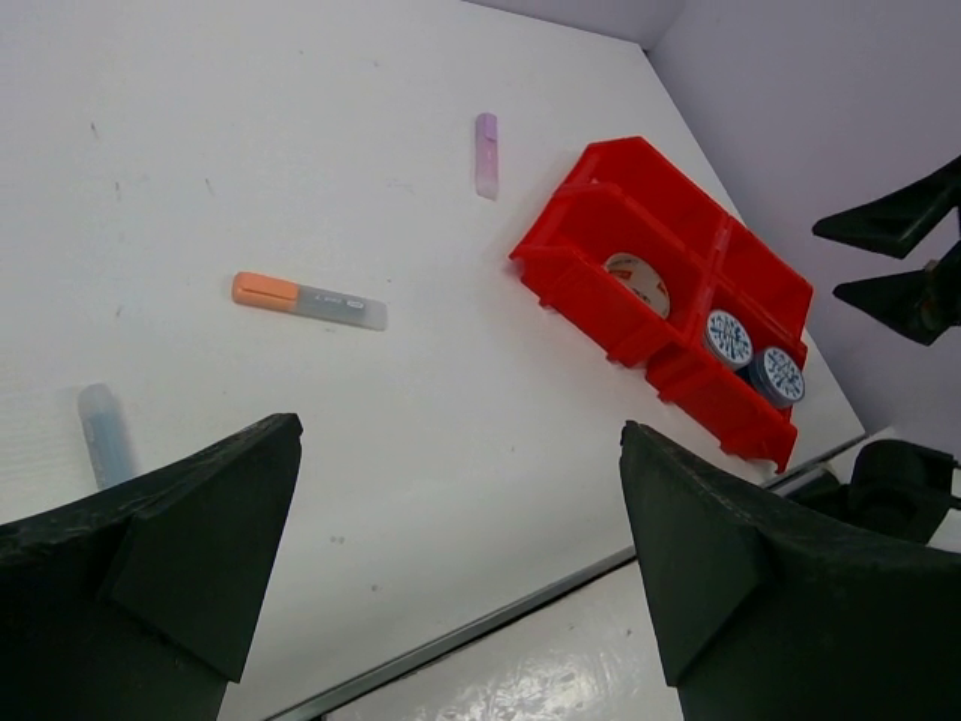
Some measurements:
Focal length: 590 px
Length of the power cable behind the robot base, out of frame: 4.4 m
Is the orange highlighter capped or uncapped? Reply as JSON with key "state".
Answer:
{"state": "capped"}
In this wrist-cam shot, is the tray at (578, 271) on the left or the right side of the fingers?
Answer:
right
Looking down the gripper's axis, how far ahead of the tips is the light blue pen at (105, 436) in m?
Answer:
0.106
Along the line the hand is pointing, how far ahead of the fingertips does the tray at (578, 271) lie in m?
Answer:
0.325
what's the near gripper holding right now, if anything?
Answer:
Nothing, jaws are empty
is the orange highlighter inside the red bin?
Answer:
No, it's on the table
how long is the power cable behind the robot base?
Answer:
4.4 m
